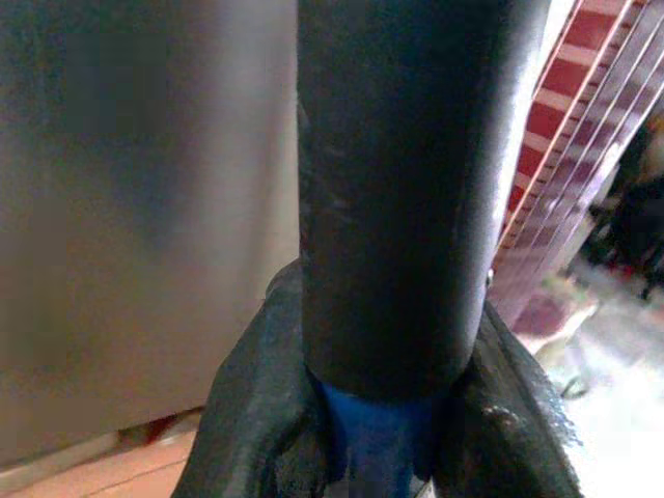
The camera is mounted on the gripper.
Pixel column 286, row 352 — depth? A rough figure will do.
It's 6 centimeters away.
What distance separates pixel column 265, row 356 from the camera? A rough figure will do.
6 centimeters from the camera.
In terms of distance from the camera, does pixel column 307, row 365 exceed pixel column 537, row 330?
No
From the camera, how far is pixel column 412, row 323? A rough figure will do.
5 centimeters from the camera.
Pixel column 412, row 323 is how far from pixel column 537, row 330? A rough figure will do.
The distance is about 95 centimeters.
